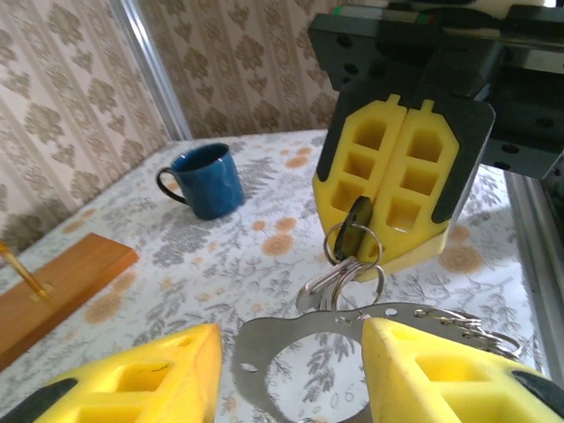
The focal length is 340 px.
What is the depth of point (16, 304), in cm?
42.3
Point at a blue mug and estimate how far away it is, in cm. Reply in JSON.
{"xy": [204, 171], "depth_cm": 45.8}
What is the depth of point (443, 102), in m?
0.11
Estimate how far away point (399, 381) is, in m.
0.06
